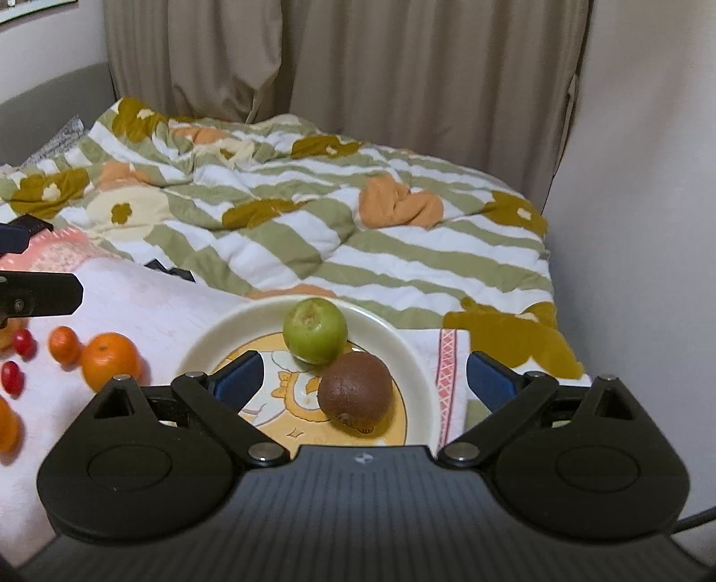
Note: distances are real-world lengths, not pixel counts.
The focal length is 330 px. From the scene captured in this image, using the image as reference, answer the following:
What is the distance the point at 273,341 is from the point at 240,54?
1236 mm

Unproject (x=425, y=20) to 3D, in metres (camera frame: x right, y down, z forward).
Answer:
(0.221, -0.905, 0.898)

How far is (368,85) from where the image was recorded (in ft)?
3.74

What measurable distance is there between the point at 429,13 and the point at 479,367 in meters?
1.23

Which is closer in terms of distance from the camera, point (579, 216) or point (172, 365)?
point (172, 365)

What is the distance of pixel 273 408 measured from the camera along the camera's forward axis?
0.777ft

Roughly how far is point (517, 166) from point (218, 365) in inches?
51.52

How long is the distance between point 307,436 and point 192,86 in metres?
1.48

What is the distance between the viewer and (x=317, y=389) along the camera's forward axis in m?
0.25

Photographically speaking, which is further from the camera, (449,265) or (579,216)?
(579,216)

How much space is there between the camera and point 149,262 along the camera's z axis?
0.53 metres

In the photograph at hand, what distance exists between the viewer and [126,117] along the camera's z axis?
2.899 ft

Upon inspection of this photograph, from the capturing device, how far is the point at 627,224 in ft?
1.91

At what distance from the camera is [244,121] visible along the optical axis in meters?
1.28

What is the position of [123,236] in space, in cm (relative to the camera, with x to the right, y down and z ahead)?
(-57.6, -10.1, 64.9)

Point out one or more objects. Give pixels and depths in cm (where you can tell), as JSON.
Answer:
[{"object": "pale wall", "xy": [648, 178]}, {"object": "green apple", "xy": [315, 330], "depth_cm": 24.5}, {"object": "cream plate", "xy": [204, 342], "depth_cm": 24.4}, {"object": "striped flowered quilt", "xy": [313, 223], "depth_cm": 68.2}, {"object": "smaller mandarin", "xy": [64, 343]}, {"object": "kiwi", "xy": [355, 388], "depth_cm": 21.8}]

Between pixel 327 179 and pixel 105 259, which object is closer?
pixel 105 259

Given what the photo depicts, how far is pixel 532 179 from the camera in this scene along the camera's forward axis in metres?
1.13
